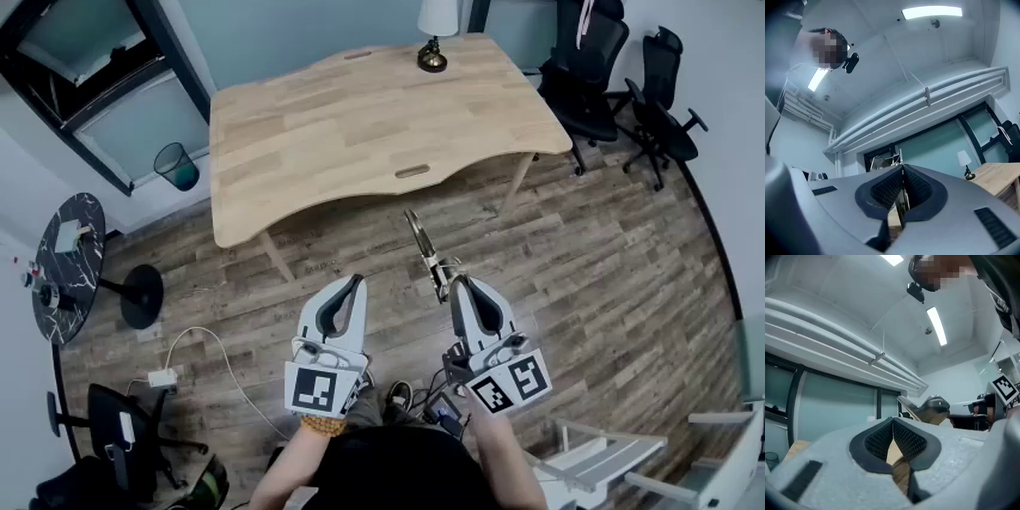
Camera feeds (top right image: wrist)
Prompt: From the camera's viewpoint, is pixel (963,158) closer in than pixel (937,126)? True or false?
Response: true

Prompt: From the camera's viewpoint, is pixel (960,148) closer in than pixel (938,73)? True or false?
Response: true

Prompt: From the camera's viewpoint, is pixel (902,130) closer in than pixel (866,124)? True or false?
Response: false

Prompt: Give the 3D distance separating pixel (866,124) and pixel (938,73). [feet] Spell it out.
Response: seven feet

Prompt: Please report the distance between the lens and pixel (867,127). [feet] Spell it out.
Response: five feet

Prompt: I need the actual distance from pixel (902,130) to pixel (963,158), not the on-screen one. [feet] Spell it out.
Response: four feet

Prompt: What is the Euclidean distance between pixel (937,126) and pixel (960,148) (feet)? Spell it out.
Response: two feet

